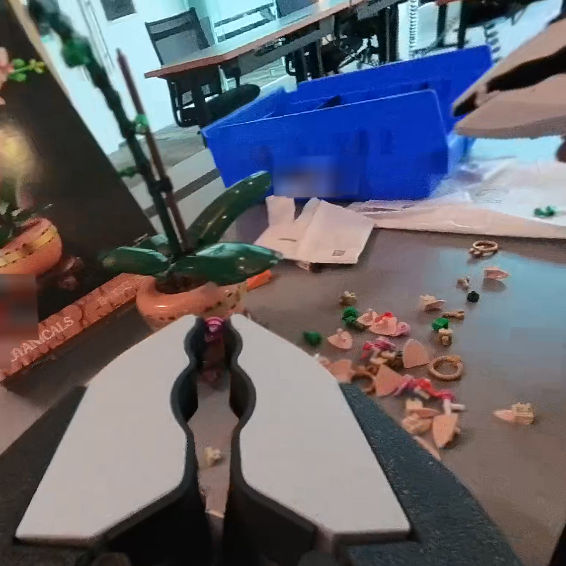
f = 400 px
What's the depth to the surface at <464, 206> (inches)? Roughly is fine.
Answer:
About 17 in.
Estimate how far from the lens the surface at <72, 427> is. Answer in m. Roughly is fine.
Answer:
It's about 0.07 m away.
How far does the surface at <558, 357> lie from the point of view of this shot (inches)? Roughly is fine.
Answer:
Close to 11 in.
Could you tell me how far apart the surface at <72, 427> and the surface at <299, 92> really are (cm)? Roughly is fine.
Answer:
Just about 69 cm.
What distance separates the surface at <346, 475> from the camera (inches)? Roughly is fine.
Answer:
Roughly 3 in.
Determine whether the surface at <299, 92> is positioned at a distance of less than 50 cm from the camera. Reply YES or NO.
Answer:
NO
